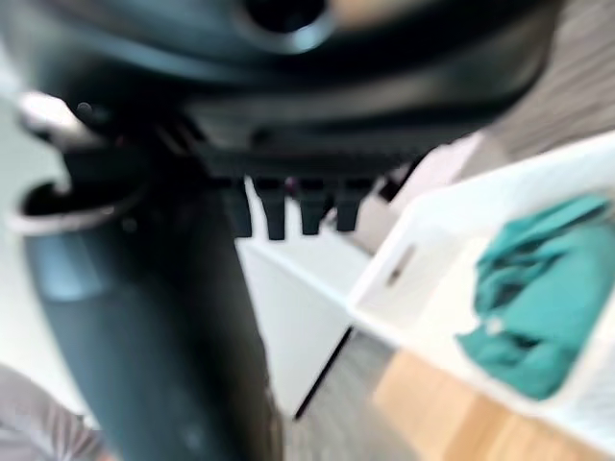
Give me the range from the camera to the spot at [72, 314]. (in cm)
about 6.0 cm
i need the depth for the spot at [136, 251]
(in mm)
about 60 mm
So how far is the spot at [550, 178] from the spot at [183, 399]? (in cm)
about 45.9 cm
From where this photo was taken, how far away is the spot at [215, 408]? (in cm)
about 7.4 cm
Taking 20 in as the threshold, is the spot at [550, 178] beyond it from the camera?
no
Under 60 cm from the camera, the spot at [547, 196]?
yes
